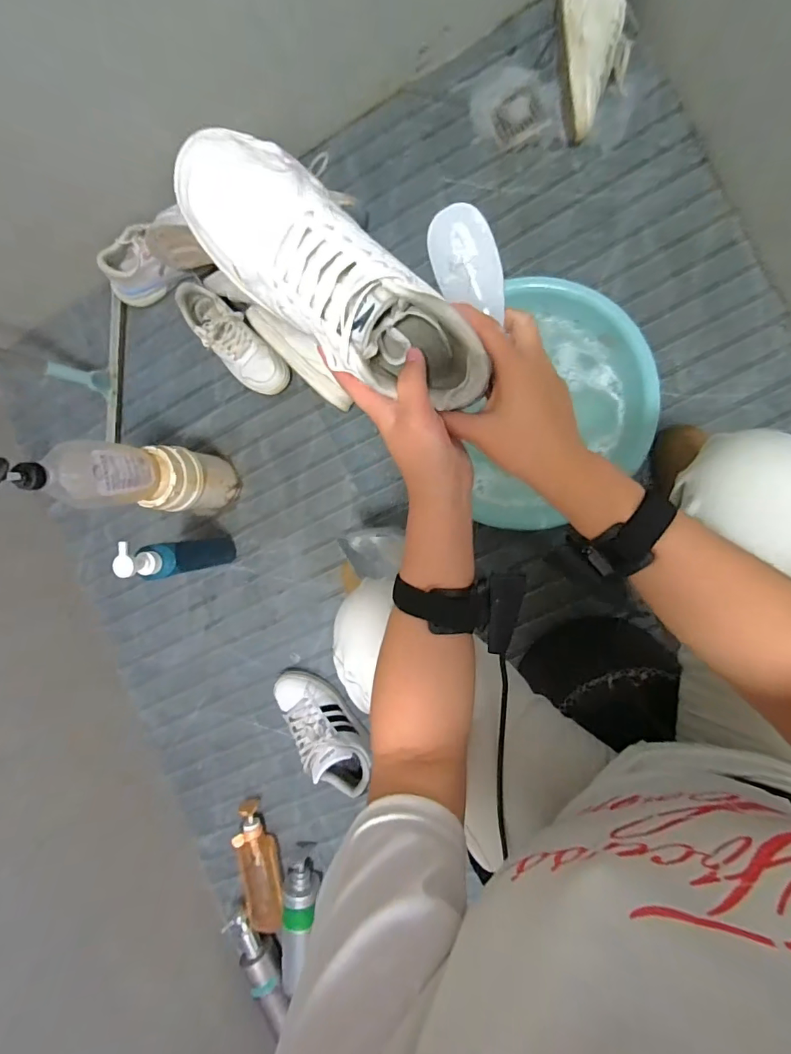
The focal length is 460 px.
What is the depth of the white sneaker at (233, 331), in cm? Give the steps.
Opposite edges: (179, 285), (282, 391)
Actual size parallel to the image plane ≈ 28.1 cm
Size in pixels = √((282 - 179)² + (391 - 285)²) = 148 px
Distance = focal length × actual size / size in pixels = 460 × 28.1 / 148 = 87.3 cm
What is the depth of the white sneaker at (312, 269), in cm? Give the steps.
Opposite edges: (184, 141), (464, 409)
Actual size parallel to the image plane ≈ 27.5 cm
Size in pixels = √((464 - 184)² + (409 - 141)²) = 388 px
Distance = focal length × actual size / size in pixels = 460 × 27.5 / 388 = 32.6 cm
